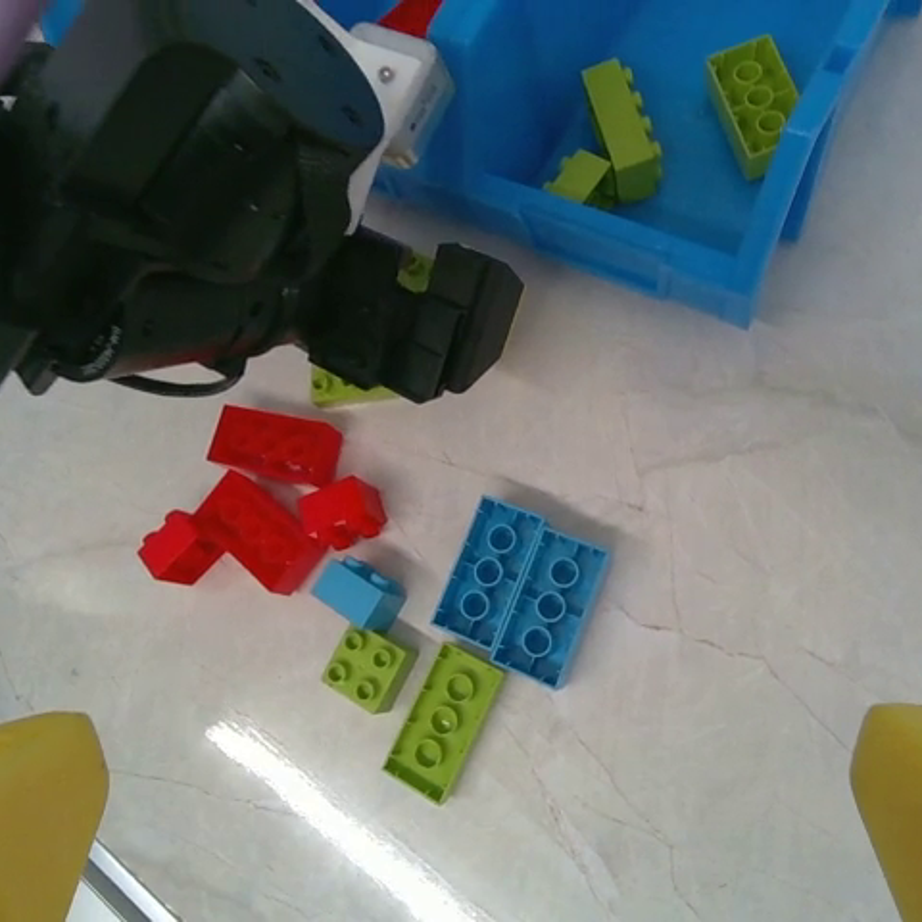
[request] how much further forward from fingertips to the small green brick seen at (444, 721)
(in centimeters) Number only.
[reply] 18.6
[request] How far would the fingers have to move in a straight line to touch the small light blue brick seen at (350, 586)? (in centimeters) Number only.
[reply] 25.8
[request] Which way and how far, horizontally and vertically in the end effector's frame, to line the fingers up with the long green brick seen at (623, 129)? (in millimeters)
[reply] 75 to the right and 57 up
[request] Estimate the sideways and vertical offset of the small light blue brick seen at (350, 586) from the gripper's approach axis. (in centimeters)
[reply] 5.4 to the left and 13.0 down
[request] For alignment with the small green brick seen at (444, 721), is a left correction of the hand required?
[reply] Yes.
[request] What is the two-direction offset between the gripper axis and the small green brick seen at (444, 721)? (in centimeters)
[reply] 1.1 to the left and 18.2 down
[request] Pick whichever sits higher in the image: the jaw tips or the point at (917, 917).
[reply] The jaw tips.
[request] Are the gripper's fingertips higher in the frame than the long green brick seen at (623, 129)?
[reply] No.
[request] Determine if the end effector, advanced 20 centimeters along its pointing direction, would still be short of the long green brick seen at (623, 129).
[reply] Yes.
